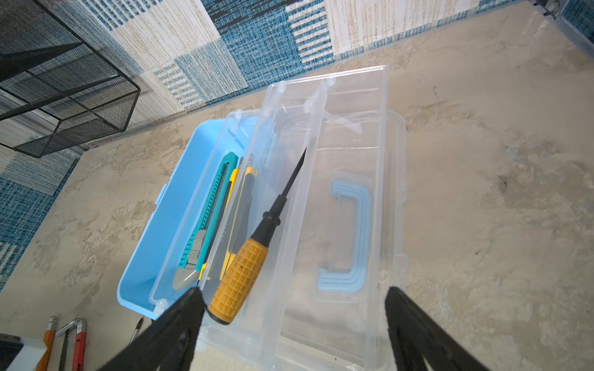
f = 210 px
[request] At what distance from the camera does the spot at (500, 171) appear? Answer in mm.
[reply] It's roughly 238 mm from the lens.
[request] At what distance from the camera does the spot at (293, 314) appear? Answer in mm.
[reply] It's roughly 245 mm from the lens.
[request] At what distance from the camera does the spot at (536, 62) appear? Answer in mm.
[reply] It's roughly 281 mm from the lens.
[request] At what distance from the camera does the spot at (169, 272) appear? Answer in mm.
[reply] It's roughly 219 mm from the lens.
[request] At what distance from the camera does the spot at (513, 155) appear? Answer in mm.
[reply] It's roughly 240 mm from the lens.
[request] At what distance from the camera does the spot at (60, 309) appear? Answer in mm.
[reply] It's roughly 384 mm from the lens.
